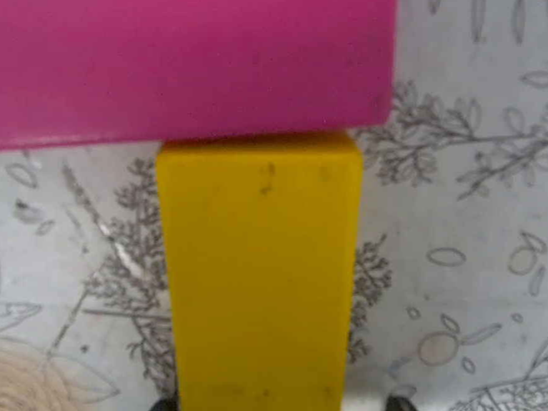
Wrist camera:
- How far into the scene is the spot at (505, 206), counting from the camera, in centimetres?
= 8.1
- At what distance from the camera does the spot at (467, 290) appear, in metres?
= 0.089
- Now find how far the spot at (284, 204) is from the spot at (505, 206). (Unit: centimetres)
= 4.8
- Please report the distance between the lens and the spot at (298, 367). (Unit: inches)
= 3.0
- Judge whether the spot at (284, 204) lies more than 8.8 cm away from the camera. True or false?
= False
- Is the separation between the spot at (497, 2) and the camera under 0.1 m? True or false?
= True
